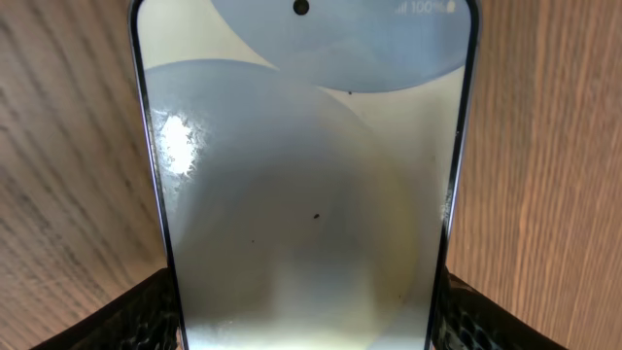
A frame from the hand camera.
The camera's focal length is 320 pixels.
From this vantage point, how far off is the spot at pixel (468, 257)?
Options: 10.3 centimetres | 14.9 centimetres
14.9 centimetres
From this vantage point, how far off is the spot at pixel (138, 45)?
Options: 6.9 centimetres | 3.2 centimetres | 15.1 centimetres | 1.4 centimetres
6.9 centimetres
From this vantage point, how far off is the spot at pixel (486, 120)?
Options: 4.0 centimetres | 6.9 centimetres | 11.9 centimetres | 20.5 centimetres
11.9 centimetres
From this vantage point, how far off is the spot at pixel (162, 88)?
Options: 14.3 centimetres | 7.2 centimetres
7.2 centimetres
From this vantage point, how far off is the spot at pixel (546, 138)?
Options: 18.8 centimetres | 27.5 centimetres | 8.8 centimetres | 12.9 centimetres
12.9 centimetres
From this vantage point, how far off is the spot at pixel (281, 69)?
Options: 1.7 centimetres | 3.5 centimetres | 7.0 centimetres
7.0 centimetres
